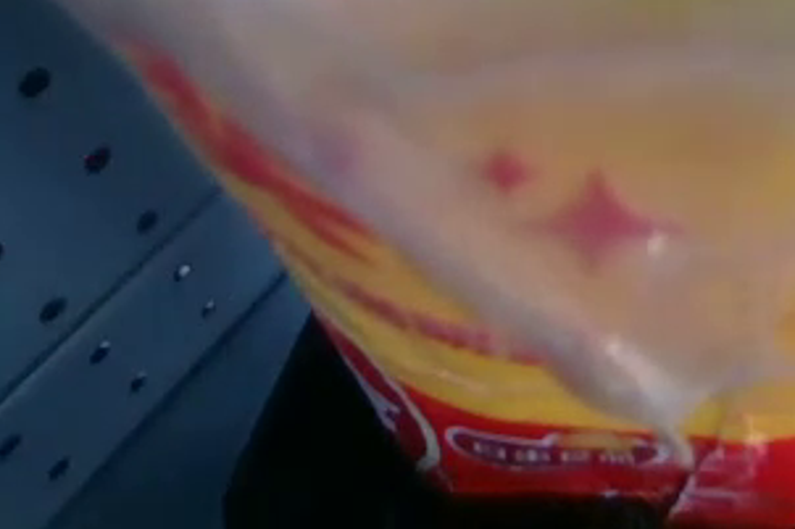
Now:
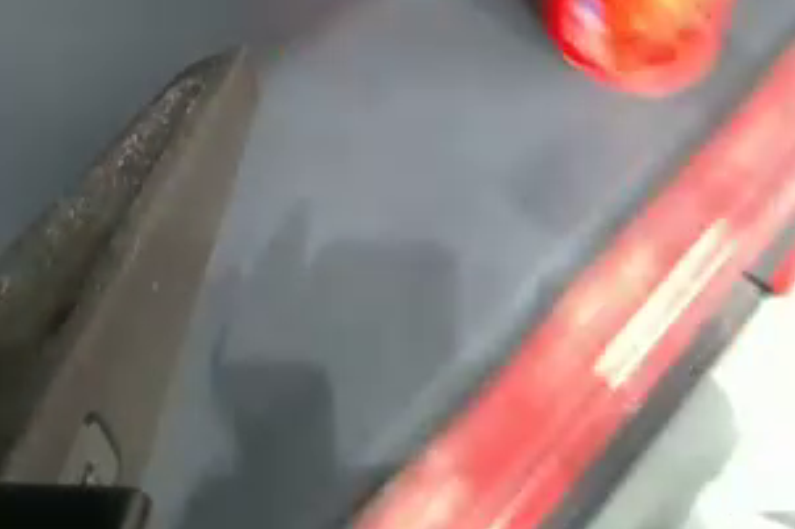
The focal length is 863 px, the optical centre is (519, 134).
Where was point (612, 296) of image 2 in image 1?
out of view
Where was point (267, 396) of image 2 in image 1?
out of view
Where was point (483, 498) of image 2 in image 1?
out of view
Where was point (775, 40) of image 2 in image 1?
out of view
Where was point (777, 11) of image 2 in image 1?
out of view
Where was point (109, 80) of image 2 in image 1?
out of view
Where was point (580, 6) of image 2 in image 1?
out of view
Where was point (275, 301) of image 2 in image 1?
out of view
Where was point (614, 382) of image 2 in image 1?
out of view
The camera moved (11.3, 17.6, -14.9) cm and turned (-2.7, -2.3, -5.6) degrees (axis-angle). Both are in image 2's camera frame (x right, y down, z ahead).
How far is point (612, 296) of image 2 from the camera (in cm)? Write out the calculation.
In image 1: out of view, so can't triangulate
Depth ~ 29.1 cm
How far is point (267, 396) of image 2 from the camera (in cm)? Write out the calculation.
In image 1: out of view, so can't triangulate
Depth ~ 26.3 cm
